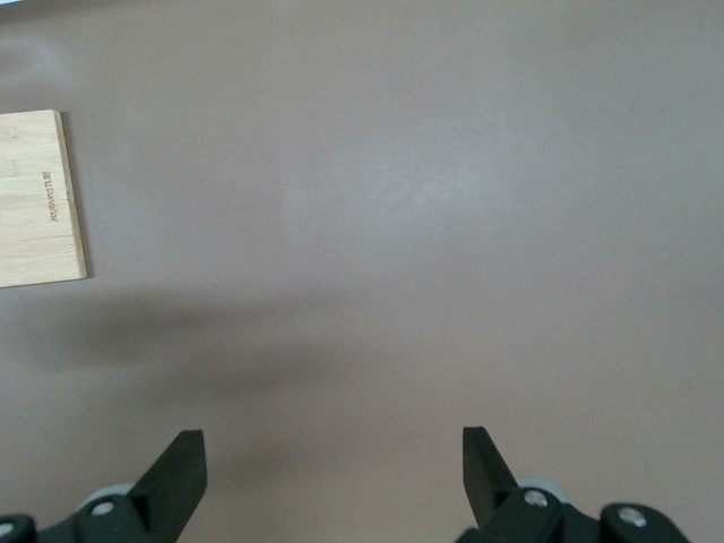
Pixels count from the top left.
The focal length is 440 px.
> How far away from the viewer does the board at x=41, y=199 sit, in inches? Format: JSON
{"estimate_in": 23.9}
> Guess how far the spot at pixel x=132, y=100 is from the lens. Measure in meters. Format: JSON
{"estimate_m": 0.613}
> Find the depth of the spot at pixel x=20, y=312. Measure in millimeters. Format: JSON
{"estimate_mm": 640}
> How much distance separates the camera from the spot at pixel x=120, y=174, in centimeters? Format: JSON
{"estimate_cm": 62.3}
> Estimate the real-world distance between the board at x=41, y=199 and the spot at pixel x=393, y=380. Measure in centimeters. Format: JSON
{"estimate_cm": 56.5}
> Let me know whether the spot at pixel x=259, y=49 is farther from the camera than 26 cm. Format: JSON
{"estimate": true}
